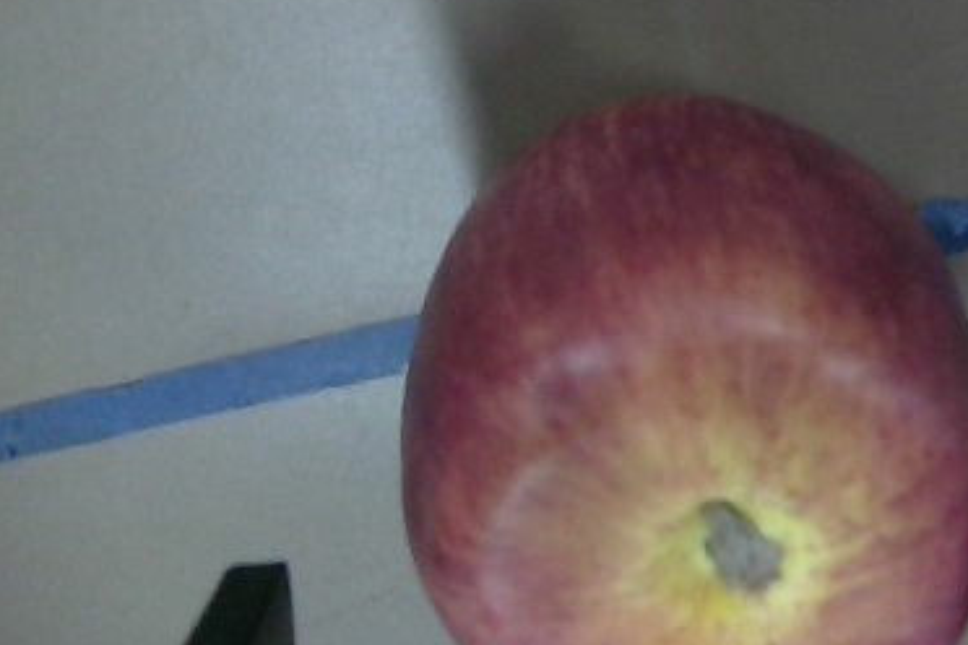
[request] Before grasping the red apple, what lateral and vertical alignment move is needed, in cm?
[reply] Right: 0.2cm, then up: 2.6cm.
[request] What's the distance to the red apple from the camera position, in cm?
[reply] About 12.6cm.
